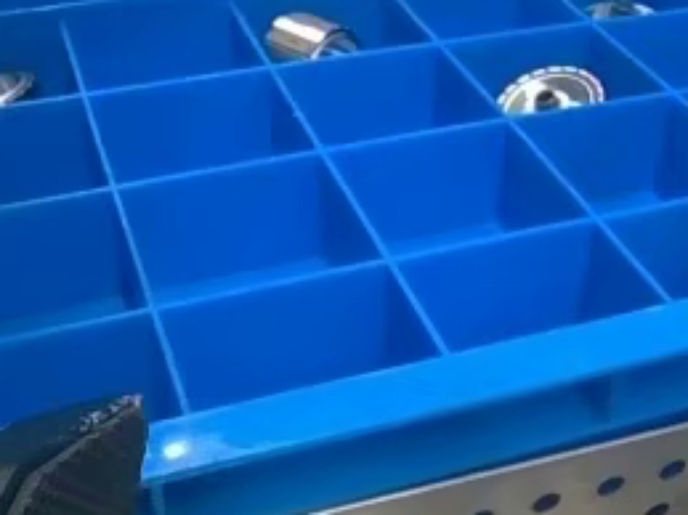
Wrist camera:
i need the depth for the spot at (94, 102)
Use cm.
31.8 centimetres
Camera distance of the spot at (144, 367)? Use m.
0.251 metres
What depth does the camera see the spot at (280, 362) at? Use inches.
10.5 inches
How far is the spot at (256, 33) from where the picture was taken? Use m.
0.382 metres
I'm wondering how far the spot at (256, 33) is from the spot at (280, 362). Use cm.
15.8 centimetres
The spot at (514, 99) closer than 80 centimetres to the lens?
yes
